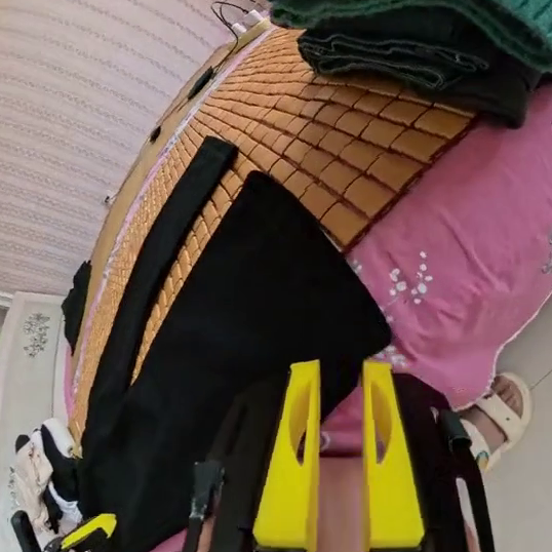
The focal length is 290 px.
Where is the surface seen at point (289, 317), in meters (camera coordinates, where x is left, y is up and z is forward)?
(-0.009, -0.029, 0.204)

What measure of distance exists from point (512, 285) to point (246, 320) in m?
0.202

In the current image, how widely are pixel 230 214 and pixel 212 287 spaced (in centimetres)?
7.7

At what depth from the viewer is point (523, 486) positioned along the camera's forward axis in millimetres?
302

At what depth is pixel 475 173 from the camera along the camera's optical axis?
0.473 ft

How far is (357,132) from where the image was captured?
0.727 ft

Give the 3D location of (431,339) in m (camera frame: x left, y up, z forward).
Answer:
(-0.097, -0.036, 0.161)

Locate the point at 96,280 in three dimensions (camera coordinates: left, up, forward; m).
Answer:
(0.832, 0.029, 1.258)

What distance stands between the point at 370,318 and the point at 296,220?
10.2cm

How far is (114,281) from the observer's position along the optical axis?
0.827m

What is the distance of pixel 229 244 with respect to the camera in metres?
0.288

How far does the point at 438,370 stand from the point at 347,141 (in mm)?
195

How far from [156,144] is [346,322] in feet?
4.285

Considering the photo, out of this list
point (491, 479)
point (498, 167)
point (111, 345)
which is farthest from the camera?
point (111, 345)

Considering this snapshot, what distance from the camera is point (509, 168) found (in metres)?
0.135

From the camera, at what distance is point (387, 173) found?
18.1 centimetres

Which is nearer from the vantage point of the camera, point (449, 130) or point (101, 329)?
point (449, 130)

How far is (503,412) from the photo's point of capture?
0.365 m

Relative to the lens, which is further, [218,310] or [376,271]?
[218,310]

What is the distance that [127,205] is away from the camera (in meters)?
1.140

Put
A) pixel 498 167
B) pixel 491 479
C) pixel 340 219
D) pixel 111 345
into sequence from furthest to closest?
pixel 111 345, pixel 491 479, pixel 340 219, pixel 498 167
